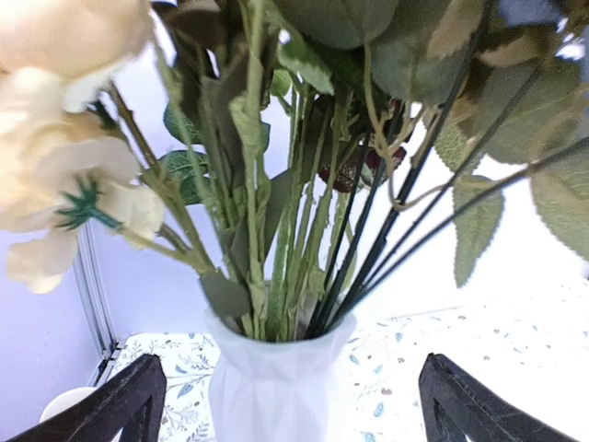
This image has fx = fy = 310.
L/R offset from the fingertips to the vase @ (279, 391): Left 6 mm.
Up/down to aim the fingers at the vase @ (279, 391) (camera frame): Down.
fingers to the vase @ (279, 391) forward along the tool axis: 13 mm.
